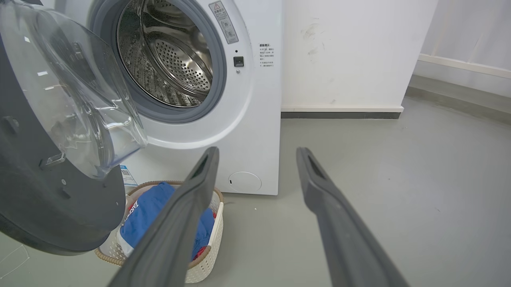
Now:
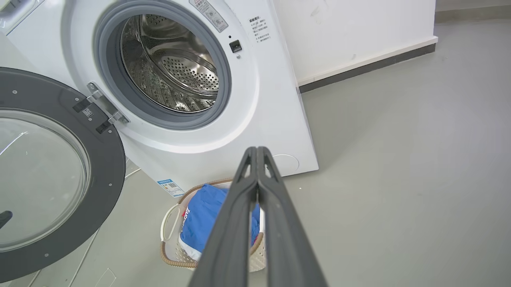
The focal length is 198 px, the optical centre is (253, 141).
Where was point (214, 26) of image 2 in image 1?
[225, 36]
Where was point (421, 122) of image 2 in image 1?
[373, 176]
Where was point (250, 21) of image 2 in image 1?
[260, 45]
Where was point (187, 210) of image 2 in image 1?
[136, 204]
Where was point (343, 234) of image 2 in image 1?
[284, 262]
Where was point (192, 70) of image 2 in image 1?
[183, 62]
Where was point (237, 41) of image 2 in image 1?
[241, 57]
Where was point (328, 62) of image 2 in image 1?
[311, 99]
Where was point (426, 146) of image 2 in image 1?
[372, 198]
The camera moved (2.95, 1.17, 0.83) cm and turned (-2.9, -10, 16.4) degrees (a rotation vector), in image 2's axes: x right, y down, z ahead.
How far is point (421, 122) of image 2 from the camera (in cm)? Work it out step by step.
Match in image 1: (373, 176)
Lens distortion: small
With the camera's turn undone = (373, 176) rotated by (2.9, 10, -16.4) degrees = (430, 125)
Parallax in x = 430 - 421 = 9 px, too small to triangulate
Depth by eye ~ 68.4 cm
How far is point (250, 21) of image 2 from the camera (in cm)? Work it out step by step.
Match in image 1: (260, 45)
Lens distortion: small
With the camera's turn undone = (260, 45) rotated by (2.9, 10, -16.4) degrees = (265, 28)
Parallax in x = 265 - 250 = 15 px
Pixels from centre = 265 - 253 = 12 px
Depth = (focal length * move right - pixels from centre * move ahead) / parallax = (198 * 2.95 - 12 * 0.83) / 15 = (584.1 - 9.96) / 15 = 574.14 / 15 = 38.3 cm
